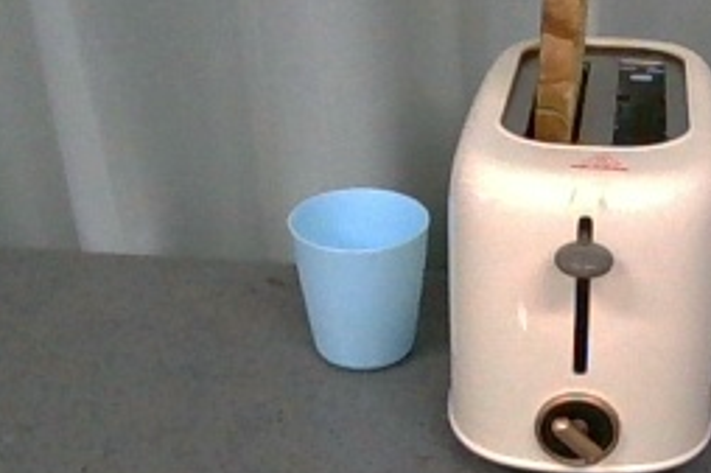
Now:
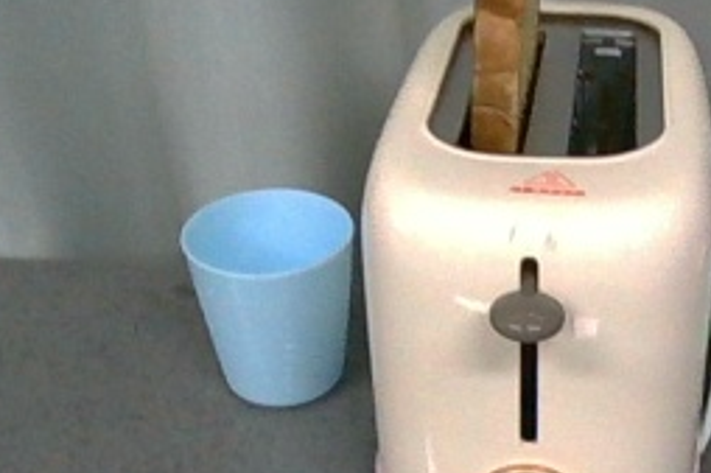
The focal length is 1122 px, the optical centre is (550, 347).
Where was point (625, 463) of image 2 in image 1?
[658, 393]
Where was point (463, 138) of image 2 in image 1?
[528, 133]
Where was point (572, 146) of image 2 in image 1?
[616, 141]
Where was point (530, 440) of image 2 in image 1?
[581, 371]
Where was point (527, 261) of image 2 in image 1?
[584, 219]
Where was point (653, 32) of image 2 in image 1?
[679, 61]
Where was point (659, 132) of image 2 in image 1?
[685, 130]
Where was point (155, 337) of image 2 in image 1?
[252, 316]
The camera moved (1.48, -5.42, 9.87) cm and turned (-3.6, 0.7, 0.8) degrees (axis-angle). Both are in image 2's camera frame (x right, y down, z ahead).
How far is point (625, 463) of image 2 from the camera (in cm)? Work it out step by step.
Match in image 1: (658, 393)
Lens distortion: small
Corrected for the turn = (658, 393) rotated by (3.6, -0.7, -0.8) degrees = (644, 321)
Disparity in y = 321 - 463 = -142 px
Pixels from centre = 321 - 347 = -26 px
Depth = (focal length * move down - pixels from centre * move ahead) / disparity = (1122 * (-5.42) - (-26) * 9.87) / (-142) = (-6081.24 - (-256.62)) / (-142) = -5824.62 / (-142) = 41.0 cm
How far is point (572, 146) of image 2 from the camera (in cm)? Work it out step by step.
Match in image 1: (616, 141)
Lens distortion: small
Corrected for the turn = (616, 141) rotated by (3.6, -0.7, -0.8) degrees = (600, 67)
Disparity in y = 67 - 146 = -79 px
Pixels from centre = 67 - 347 = -280 px
Depth = (focal length * move down - pixels from centre * move ahead) / disparity = (1122 * (-5.42) - (-280) * 9.87) / (-79) = (-6081.24 - (-2763.6)) / (-79) = -3317.64 / (-79) = 42.0 cm
